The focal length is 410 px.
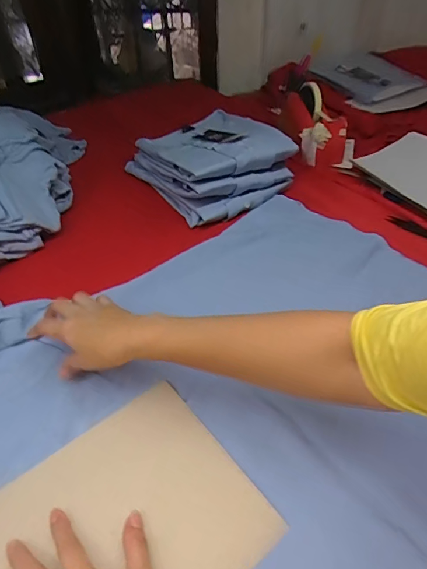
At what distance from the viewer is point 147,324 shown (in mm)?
402

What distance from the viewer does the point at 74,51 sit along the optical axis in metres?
1.363

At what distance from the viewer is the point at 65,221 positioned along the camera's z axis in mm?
757

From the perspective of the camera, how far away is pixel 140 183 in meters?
0.778

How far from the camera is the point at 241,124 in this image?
30.38 inches

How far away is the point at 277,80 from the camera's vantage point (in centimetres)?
111.4

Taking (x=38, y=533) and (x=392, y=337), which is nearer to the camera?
(x=392, y=337)

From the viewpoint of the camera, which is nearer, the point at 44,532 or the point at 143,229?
the point at 44,532

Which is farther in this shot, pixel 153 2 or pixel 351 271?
pixel 153 2

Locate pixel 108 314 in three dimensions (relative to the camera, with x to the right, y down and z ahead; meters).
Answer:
(-0.110, 0.032, 0.428)

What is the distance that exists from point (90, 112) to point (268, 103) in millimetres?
487

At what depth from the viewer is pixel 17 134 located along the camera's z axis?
0.667 m

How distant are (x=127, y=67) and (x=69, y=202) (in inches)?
40.87

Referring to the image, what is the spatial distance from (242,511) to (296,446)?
0.274ft

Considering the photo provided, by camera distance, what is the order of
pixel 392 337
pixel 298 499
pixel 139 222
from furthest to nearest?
1. pixel 139 222
2. pixel 298 499
3. pixel 392 337

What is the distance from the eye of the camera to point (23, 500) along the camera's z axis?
394mm

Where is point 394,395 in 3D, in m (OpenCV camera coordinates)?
(0.134, 0.082, 0.300)

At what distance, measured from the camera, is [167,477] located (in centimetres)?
40.0

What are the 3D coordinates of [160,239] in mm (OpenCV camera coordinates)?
(-95, -81, 729)

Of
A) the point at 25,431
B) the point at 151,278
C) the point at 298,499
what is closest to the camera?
the point at 298,499

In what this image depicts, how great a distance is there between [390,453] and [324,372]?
0.455 ft

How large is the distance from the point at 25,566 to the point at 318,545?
0.252 metres

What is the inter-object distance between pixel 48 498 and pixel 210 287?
0.328m
